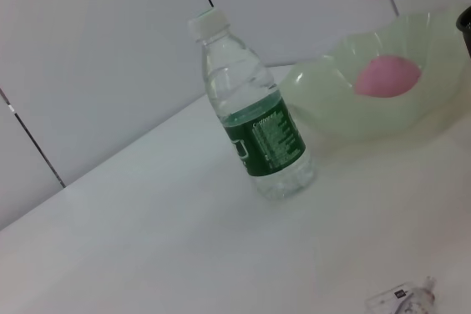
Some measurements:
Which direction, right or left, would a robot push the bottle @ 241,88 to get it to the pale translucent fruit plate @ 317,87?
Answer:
right
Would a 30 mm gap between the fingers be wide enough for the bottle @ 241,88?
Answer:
no
